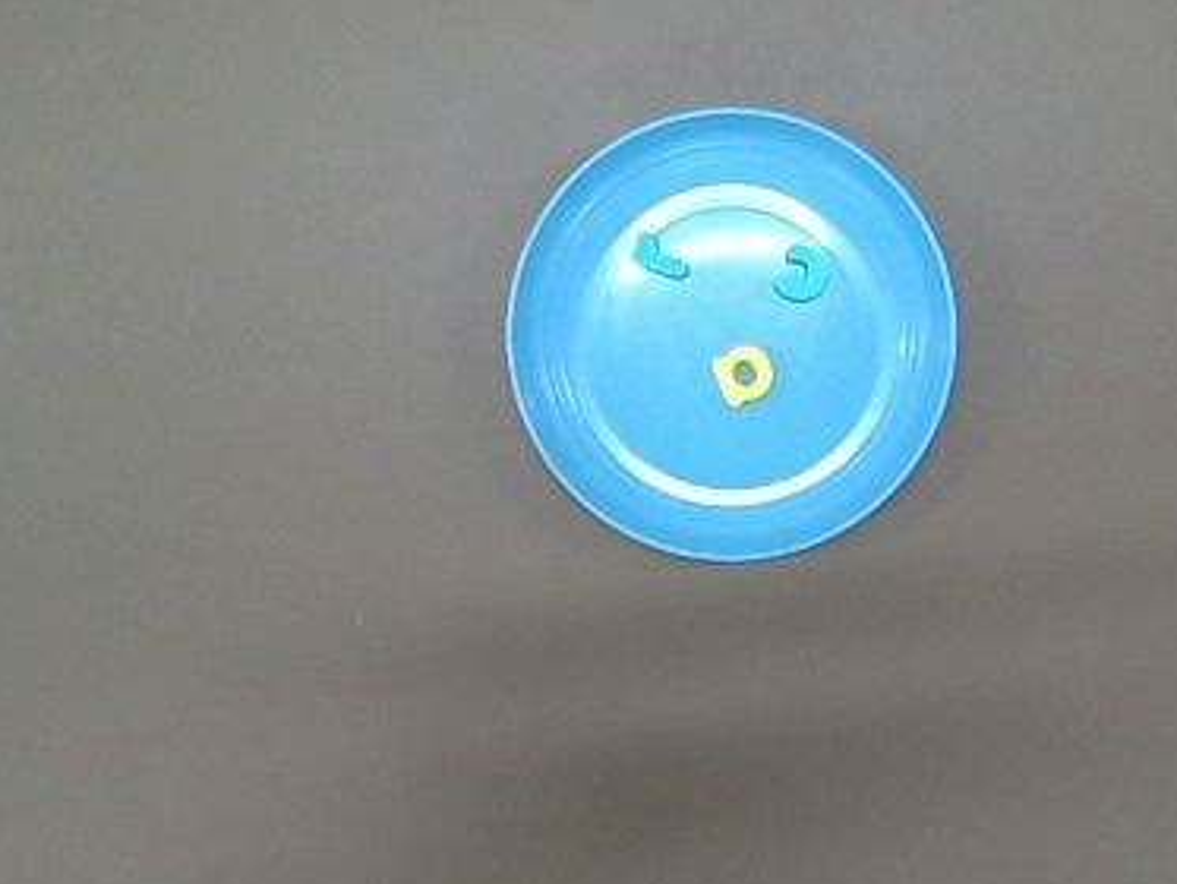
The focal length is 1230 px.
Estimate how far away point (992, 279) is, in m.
0.558
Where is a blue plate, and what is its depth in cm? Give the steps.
Pixel: (733, 292)
Edge pixels: (732, 112), (732, 560)
Size in pixels = 560 − 112 = 448 px
Physical size ≈ 19.8 cm
Distance from the camera = focal length × physical size / size in pixels = 1230 × 19.8 / 448 = 54.4 cm
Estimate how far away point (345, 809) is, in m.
0.591
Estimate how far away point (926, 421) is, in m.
0.550
